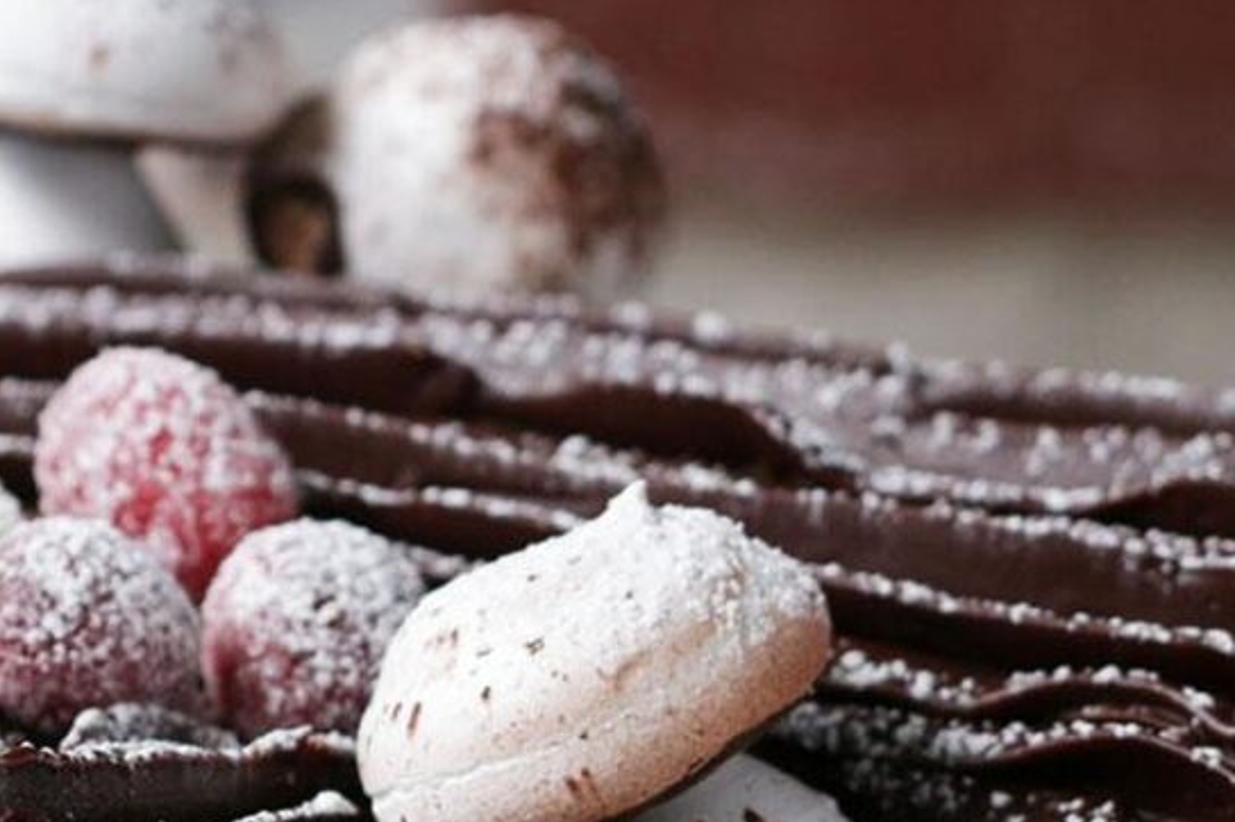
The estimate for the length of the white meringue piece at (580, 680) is 3 cm.
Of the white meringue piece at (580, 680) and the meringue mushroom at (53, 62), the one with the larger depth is the meringue mushroom.
